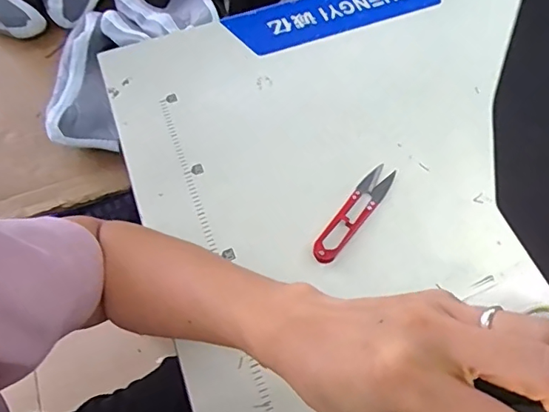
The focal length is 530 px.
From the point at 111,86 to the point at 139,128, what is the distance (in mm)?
54

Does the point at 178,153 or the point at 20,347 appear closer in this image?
the point at 20,347

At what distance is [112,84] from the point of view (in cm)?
56.3

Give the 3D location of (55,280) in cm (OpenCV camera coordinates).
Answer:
(-13.1, 4.4, 31.5)

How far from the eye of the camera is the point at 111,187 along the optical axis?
26.99 inches

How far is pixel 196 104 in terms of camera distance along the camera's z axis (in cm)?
56.9

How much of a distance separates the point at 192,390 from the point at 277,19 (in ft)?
1.373

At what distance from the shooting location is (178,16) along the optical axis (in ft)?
2.471

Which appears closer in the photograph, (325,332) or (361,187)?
(325,332)

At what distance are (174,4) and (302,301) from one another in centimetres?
63.6

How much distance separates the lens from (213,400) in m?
0.408

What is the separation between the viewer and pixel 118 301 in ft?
1.172

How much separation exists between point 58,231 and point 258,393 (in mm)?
191

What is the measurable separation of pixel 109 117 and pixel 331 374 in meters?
0.583

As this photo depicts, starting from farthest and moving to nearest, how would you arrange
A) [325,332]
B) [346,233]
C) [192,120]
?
[192,120]
[346,233]
[325,332]

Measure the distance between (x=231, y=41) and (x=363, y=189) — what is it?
208 mm

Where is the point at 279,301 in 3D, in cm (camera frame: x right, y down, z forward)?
(0.3, 5.1, 28.1)

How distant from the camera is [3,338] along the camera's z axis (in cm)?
29.0

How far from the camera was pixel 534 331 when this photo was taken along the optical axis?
0.191 metres

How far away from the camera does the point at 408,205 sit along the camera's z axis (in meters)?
0.494

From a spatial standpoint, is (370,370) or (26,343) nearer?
(370,370)

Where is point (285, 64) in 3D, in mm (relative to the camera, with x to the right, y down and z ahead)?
(12, -159, 591)

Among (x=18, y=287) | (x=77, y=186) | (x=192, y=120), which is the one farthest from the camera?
(x=77, y=186)
